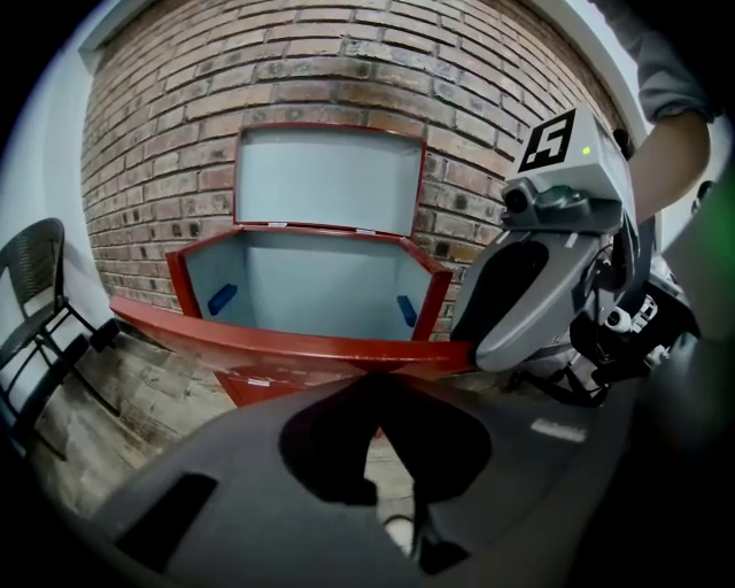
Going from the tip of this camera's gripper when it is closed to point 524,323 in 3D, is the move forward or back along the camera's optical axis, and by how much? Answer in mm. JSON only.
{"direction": "back", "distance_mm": 35}

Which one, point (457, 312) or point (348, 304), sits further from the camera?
point (348, 304)

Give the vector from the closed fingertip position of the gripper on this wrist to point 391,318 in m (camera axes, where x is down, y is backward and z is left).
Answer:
(0.010, -0.294, -0.040)

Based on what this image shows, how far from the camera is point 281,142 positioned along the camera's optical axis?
25.3 centimetres

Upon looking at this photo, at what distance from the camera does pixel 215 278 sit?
231 millimetres

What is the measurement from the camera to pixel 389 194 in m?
0.311

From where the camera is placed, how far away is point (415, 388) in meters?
0.075

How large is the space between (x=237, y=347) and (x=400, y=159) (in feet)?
1.264

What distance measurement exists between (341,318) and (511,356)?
37.0cm

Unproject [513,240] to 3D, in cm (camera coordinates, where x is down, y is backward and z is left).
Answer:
(-4.2, -11.4, -11.6)

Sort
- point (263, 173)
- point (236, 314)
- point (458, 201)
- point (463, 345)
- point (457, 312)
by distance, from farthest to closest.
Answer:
point (458, 201) > point (236, 314) > point (263, 173) > point (457, 312) > point (463, 345)

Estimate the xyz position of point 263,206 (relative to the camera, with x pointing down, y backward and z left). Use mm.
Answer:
(-169, -288, 210)

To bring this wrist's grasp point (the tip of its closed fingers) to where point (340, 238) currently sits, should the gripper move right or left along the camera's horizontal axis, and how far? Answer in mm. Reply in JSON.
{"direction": "left", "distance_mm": 66}

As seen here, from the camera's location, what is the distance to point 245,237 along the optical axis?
0.978ft

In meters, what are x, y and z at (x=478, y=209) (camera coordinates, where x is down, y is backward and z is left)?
(-0.199, -0.356, -0.259)

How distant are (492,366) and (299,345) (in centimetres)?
11.5

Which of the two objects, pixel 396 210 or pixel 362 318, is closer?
pixel 396 210

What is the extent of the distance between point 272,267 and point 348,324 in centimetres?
22.1

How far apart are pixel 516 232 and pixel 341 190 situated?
0.955 ft

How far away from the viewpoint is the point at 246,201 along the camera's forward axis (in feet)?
0.919

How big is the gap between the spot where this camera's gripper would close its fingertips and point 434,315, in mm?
125

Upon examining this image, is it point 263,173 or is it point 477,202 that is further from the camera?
point 477,202

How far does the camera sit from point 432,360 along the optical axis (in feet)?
0.330

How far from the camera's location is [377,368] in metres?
0.101

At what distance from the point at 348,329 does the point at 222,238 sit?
13.04 inches

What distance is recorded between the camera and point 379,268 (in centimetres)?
36.3

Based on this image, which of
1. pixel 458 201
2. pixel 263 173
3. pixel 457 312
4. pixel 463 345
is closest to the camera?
pixel 463 345
